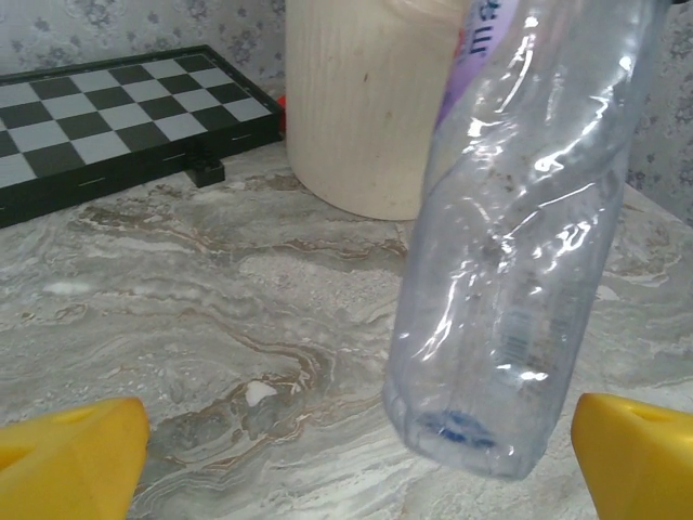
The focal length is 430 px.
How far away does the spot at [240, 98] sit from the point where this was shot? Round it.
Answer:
It's roughly 0.49 meters from the lens.
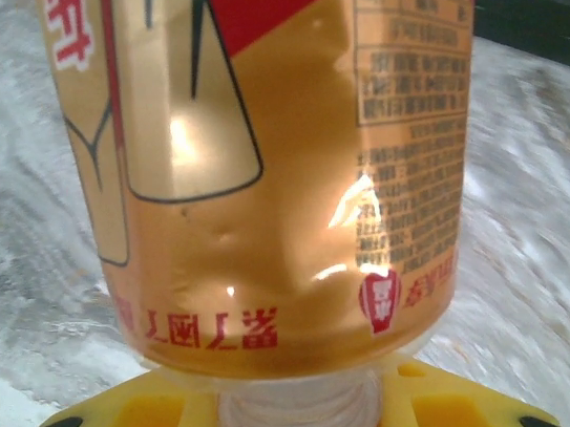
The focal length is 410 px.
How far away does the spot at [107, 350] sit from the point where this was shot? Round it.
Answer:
It's roughly 0.18 meters from the lens.
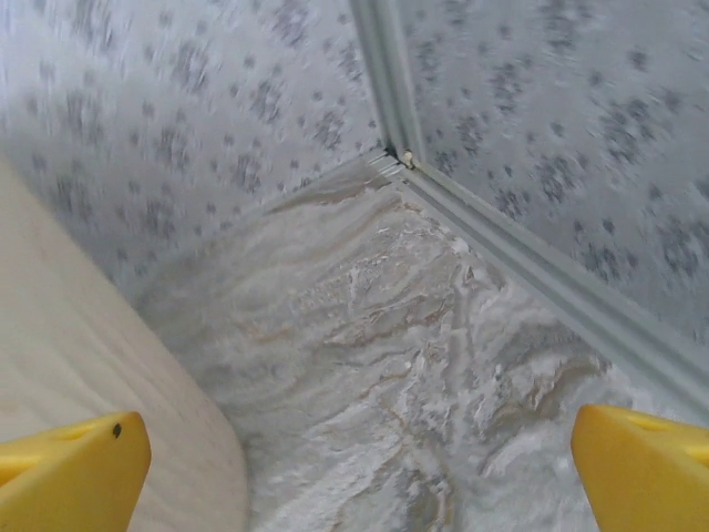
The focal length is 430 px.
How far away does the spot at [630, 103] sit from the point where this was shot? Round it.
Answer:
It's roughly 0.27 meters from the lens.
